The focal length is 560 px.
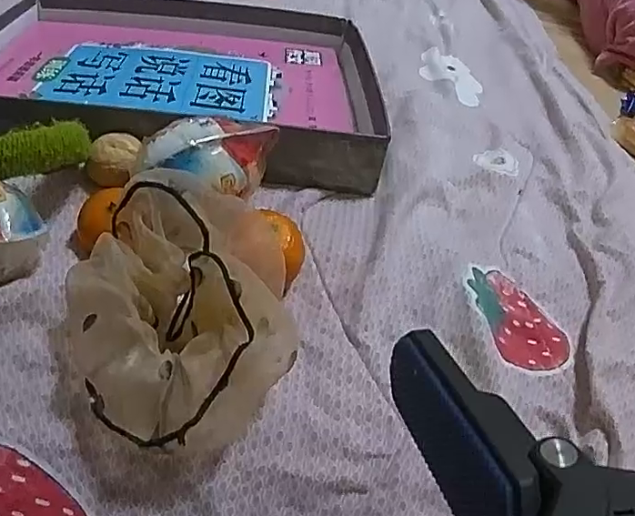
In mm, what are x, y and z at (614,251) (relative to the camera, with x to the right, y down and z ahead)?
(200, 2, 337)

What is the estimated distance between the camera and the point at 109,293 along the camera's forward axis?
0.20 meters

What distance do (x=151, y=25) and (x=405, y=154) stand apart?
0.27m

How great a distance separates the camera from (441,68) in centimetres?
50.1

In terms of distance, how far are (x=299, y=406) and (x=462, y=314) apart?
93 mm

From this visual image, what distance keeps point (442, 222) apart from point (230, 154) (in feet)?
0.45

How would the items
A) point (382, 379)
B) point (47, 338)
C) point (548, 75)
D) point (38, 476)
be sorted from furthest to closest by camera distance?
point (548, 75), point (382, 379), point (47, 338), point (38, 476)

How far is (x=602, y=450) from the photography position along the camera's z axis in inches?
8.98

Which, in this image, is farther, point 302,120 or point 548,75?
point 548,75

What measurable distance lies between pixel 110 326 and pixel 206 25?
36.7 centimetres

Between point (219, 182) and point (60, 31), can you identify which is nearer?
point (219, 182)

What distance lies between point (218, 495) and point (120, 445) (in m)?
0.04

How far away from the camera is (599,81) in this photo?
0.61 metres

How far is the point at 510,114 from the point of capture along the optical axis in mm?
467

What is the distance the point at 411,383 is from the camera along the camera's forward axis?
11.3 cm

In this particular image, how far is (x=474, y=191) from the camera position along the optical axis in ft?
1.21

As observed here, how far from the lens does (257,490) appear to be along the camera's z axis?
198mm

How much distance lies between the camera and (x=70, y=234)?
0.27 m

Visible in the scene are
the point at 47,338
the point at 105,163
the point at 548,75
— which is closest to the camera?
the point at 47,338

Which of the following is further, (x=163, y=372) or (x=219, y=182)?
(x=219, y=182)

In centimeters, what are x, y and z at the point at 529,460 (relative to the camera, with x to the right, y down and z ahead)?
(3.5, 3.3, 8.2)

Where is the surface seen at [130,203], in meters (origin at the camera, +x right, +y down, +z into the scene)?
(-0.077, -0.022, 0.222)

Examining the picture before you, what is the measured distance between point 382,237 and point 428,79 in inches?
9.72
